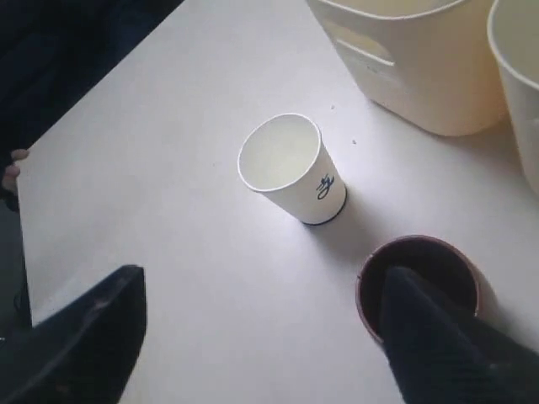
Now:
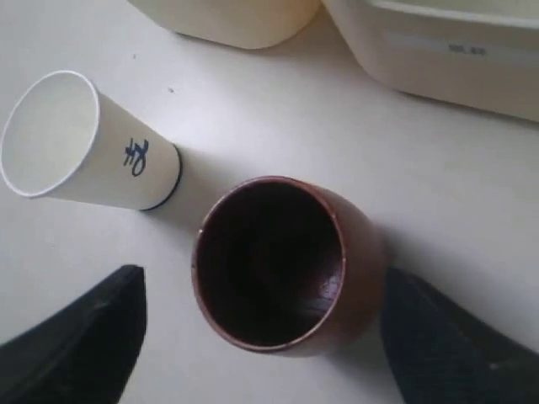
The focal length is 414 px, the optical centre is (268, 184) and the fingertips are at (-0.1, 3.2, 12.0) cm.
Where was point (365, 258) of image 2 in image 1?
[487, 318]
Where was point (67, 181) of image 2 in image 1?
[282, 189]
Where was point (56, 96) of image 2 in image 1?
[284, 128]
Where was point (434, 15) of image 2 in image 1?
out of view
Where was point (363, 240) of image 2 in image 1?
[489, 307]
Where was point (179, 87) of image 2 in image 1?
[361, 142]
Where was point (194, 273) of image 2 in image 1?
[358, 283]
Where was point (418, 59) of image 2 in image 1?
out of view
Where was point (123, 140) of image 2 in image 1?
[322, 173]
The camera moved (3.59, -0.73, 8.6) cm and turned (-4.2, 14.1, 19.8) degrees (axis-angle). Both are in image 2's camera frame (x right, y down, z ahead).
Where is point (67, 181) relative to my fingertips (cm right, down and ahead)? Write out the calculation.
Same point in image 1: (282, 189)
Lens distortion: small
With the camera's turn undone = (282, 189) rotated by (4.2, -14.1, -19.8) degrees = (176, 172)
Shift in x = 176 − 67 = 109 px
Pixels from centre = 176 − 268 = -92 px
Depth = (focal length × move right − pixels from centre × move ahead) ÷ shift = (414 × 3.59 − (-92) × 8.6) ÷ 109 = (1486.26 − (-791.2)) ÷ 109 = 2277.46 ÷ 109 = 20.9 cm
Right of the camera ≈ -10.0 cm
Down from the camera ≈ -0.1 cm
From the fingertips = (right, down, depth) − fingertips = (-10.0, -0.1, 20.9) − (-0.1, 3.2, 12.0) = (-9.9, -3.3, 8.9) cm
Is that point where the fingertips would close? no
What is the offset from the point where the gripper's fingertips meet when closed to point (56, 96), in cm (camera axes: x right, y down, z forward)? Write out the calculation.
Same point in image 1: (284, 128)
Lens distortion: small
With the camera's turn undone = (284, 128) rotated by (4.2, -14.1, -19.8) degrees = (156, 111)
Shift in x = 156 − 56 = 100 px
Pixels from centre = 156 − 268 = -112 px
Depth = (focal length × move right − pixels from centre × move ahead) ÷ shift = (414 × 3.59 − (-112) × 8.6) ÷ 100 = (1486.26 − (-963.2)) ÷ 100 = 2449.46 ÷ 100 = 24.5 cm
Right of the camera ≈ -12.4 cm
Down from the camera ≈ -5.1 cm
From the fingertips = (right, down, depth) − fingertips = (-12.4, -5.1, 24.5) − (-0.1, 3.2, 12.0) = (-12.3, -8.3, 12.5) cm
Is that point where the fingertips would close? no
